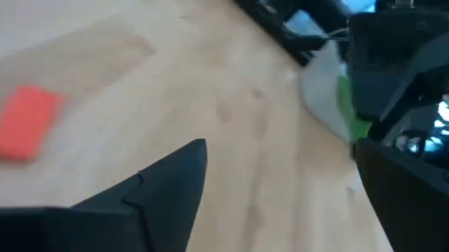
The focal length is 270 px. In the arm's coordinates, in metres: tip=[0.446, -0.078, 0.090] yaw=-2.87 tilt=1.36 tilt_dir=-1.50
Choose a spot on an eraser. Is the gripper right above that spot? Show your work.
Eraser: pixel (346, 108)
Going straight down, the gripper lands at: (162, 240)
Gap right in the image ≈ 0.034 m
Gap up in the image ≈ 0.039 m
Image right, in the arm's axes = (cos(yaw), sin(yaw)) = (cos(-2.87), sin(-2.87)) = (-0.963, -0.268)
Image up, in the arm's axes = (-sin(yaw), cos(yaw)) = (0.268, -0.963)
Move = gap right · image right + gap up · image up = 0.034 · (-0.963, -0.268) + 0.039 · (0.268, -0.963) = (-0.022, -0.047) m
Goal = tip + move = (0.446, -0.078) + (-0.022, -0.047) = (0.424, -0.125) m
Length of the move = √((-0.022)² + (-0.047)²) = 0.052 m
Lined up (within 0.02 m)? 0.052 ≥ 0.02, so no
